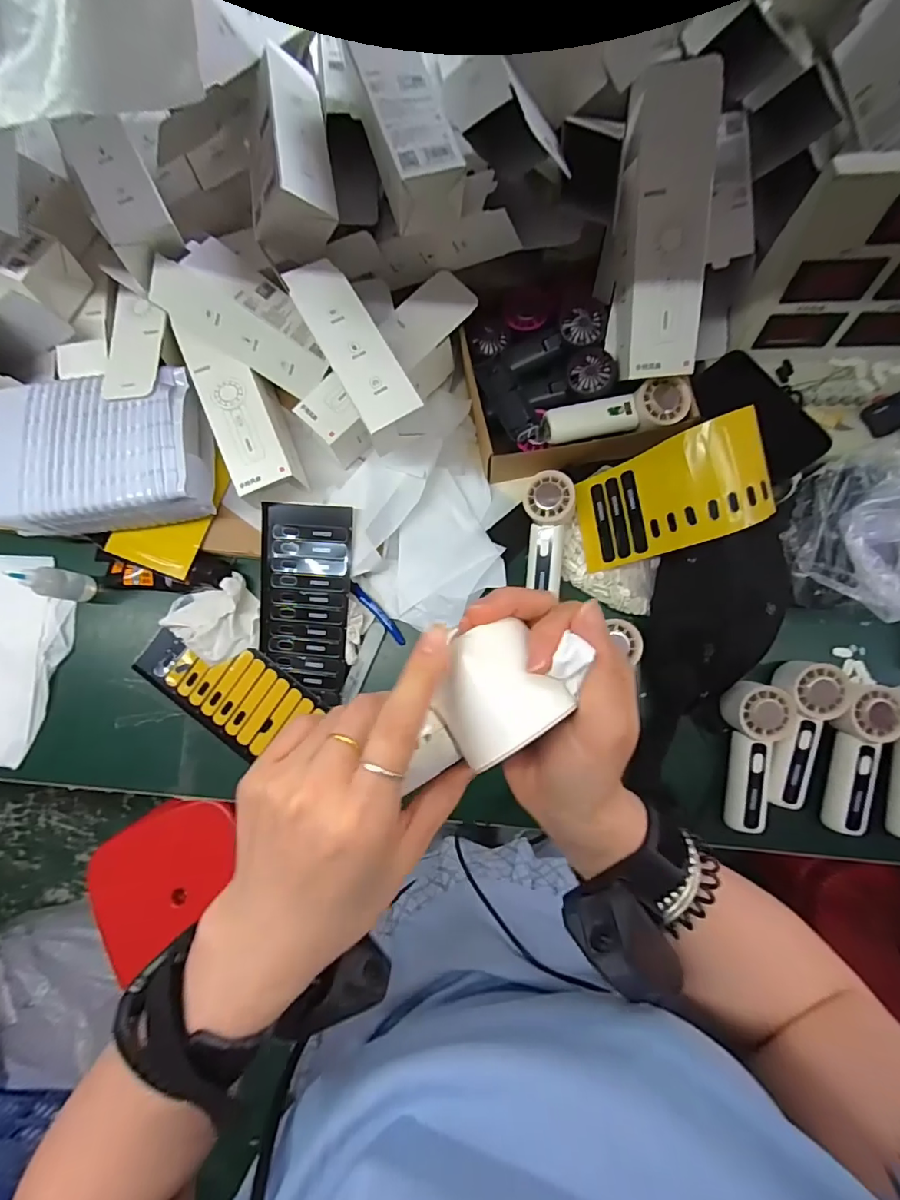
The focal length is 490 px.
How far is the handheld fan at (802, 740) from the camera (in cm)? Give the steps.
Opposite edges: (804, 661), (800, 809)
True size: about 16.1 cm
Apparent size = sqrt((804 - 800)^2 + (809 - 661)^2) = 148 px
Depth = focal length * true size / apparent size = 490 * 16.1 / 148 = 53.3 cm
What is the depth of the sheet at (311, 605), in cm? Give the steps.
Opposite edges: (323, 505), (316, 702)
True size: about 23.7 cm
Apparent size = sqrt((323 - 316)^2 + (702 - 505)^2) = 197 px
Depth = focal length * true size / apparent size = 490 * 23.7 / 197 = 58.9 cm
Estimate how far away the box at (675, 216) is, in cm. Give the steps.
Opposite edges: (680, 60), (648, 379)
True size: about 31.7 cm
Apparent size = sqrt((680 - 648)^2 + (379 - 60)^2) = 321 px
Depth = focal length * true size / apparent size = 490 * 31.7 / 321 = 48.4 cm
